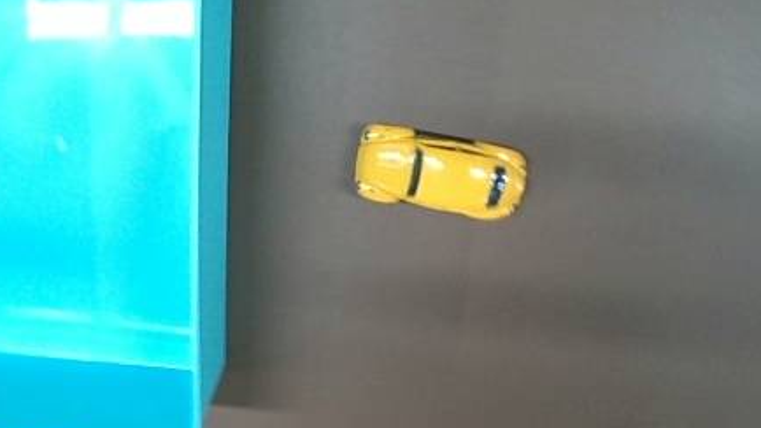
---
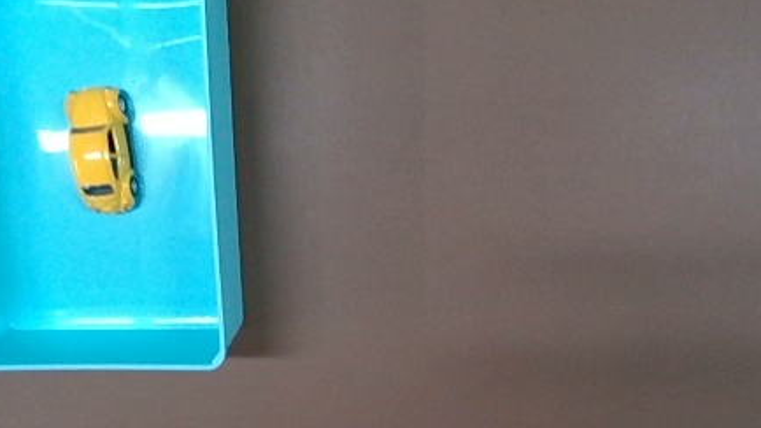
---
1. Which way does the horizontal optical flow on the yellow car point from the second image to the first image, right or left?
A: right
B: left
A
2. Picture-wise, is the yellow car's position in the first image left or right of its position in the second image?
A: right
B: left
A
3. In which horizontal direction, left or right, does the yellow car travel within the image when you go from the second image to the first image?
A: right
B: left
A
